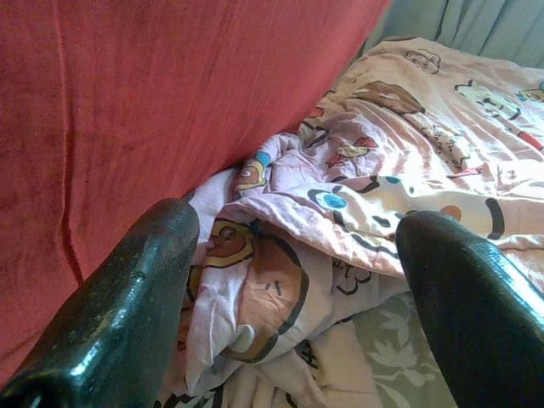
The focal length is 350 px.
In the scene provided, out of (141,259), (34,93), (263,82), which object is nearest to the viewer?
(141,259)

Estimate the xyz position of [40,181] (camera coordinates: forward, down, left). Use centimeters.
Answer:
(13.5, -0.9, 9.3)

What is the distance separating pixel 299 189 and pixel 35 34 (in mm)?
333

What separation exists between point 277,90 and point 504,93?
934mm

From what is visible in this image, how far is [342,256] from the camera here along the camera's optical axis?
32.3 centimetres

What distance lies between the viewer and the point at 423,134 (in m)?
0.747

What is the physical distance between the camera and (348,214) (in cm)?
38.3

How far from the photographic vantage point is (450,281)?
7.5cm

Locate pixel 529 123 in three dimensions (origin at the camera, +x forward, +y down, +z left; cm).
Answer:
(86.9, -20.5, -65.4)

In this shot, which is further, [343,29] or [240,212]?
[343,29]

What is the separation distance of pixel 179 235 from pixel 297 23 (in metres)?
0.262

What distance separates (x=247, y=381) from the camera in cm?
33.9

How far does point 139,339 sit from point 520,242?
35.8cm

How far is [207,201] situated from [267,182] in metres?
0.104

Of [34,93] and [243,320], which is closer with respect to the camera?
[34,93]

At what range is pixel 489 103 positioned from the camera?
933mm

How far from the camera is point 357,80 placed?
0.992 metres

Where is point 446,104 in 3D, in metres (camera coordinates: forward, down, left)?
(0.886, -0.259, -0.449)

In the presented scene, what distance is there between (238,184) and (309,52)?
189 millimetres

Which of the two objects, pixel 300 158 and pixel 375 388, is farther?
pixel 300 158

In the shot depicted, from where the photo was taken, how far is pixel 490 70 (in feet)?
3.565

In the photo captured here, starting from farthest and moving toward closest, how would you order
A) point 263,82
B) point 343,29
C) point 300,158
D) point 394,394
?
point 300,158 > point 343,29 > point 394,394 > point 263,82

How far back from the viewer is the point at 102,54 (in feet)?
0.416
